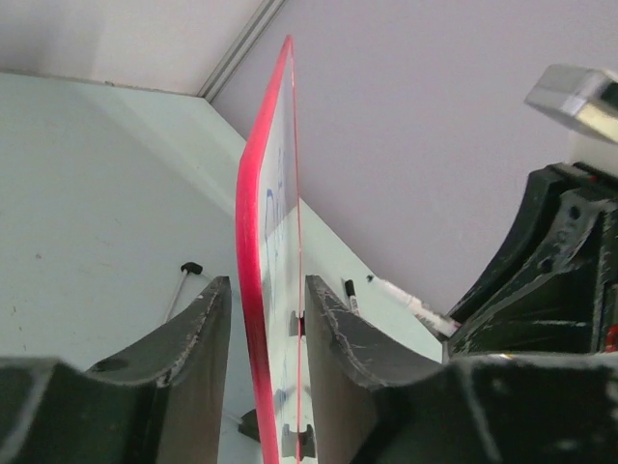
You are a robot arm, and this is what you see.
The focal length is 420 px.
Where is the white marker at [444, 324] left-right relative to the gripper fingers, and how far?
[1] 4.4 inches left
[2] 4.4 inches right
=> 2
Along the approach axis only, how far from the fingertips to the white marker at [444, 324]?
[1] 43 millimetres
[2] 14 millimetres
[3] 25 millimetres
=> 1
